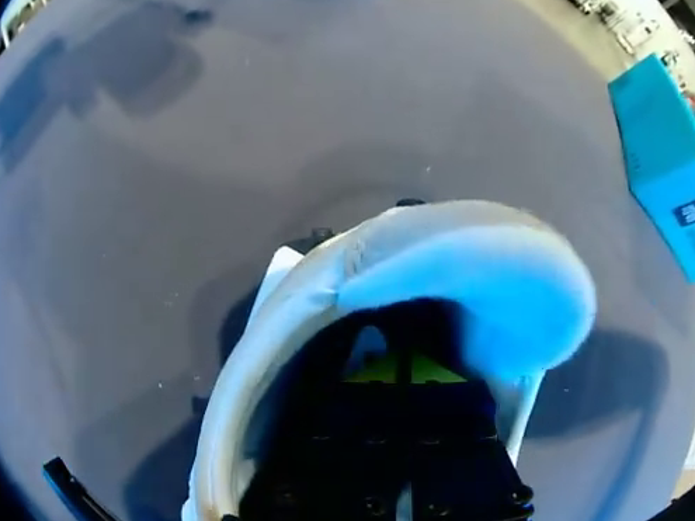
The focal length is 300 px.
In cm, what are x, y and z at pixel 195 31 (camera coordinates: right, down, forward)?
(-13.5, -17.5, 16.1)

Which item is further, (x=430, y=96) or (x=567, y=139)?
(x=567, y=139)

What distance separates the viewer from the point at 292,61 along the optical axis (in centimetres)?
17.3

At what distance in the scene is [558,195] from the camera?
0.205 metres

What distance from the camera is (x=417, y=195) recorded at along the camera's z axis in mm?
172

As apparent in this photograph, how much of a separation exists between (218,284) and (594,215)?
1.060 feet

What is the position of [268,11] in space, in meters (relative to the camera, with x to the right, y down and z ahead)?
(-0.080, -0.204, 0.178)

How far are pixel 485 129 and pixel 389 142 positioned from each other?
3.52 inches

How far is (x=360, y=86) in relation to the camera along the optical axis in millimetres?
180

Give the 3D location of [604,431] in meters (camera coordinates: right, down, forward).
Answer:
(0.238, 0.180, 0.170)

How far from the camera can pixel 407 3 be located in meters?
0.220

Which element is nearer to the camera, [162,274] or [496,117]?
[162,274]

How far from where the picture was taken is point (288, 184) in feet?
0.510

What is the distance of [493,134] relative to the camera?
20.0 centimetres

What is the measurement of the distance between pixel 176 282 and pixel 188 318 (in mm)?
18

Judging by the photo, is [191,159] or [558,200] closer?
[191,159]

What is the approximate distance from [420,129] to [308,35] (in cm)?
12.0

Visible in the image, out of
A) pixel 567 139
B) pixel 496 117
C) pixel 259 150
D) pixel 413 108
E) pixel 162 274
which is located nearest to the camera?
pixel 162 274

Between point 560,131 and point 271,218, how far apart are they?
0.297 m

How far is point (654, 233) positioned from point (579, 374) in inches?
12.22

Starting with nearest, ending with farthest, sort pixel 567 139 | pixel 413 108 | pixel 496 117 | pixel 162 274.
pixel 162 274, pixel 413 108, pixel 496 117, pixel 567 139

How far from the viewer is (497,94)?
0.215 metres

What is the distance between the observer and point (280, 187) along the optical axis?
0.154 m
